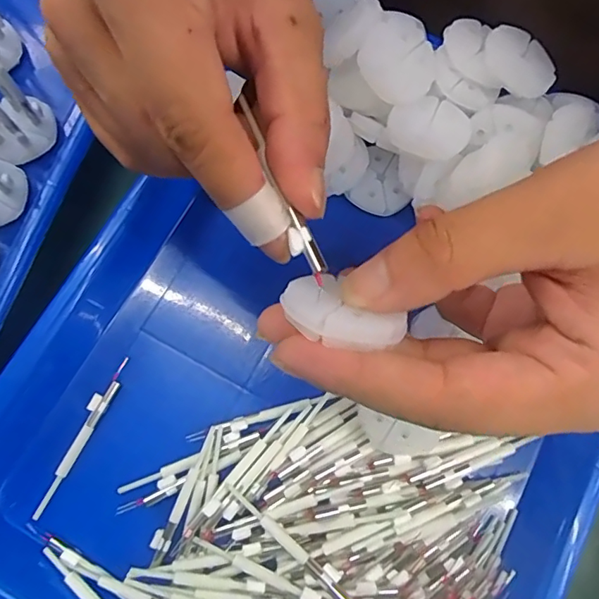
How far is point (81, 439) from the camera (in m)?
0.235
